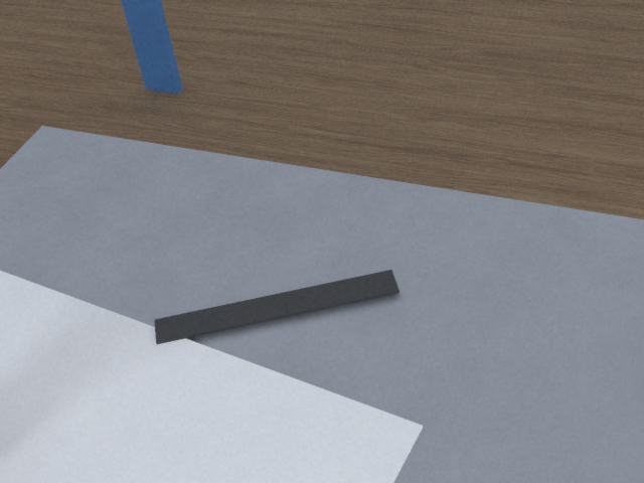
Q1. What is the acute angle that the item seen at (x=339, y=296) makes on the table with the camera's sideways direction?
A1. 11°

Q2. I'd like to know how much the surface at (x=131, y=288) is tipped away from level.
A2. 0°

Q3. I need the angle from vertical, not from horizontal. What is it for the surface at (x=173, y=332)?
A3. 89°

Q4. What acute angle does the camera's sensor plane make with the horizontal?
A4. 47°

